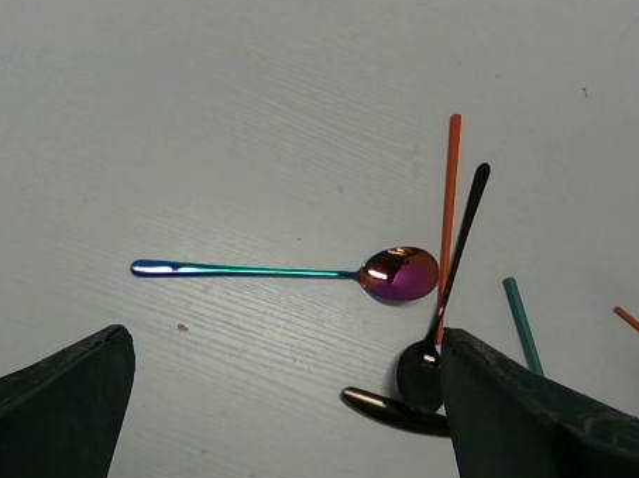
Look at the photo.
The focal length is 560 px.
> Between the surface at (237, 93) and the surface at (81, 220), what's the distance?
Approximately 14.7 cm.
> Between the surface at (272, 62) and the surface at (270, 27), what's the distance?
Approximately 3.1 cm.
> Between the surface at (631, 310) and the surface at (449, 123), what's the distance?
Approximately 21.4 cm.
> Please report the distance between the lens and the surface at (34, 134).
Approximately 36.8 cm.
> I need to know: is the surface at (81, 220) nearer the camera than the surface at (272, 62) is?
Yes.
> Estimate how far from the lens the surface at (237, 93) is.
Approximately 41.8 cm.
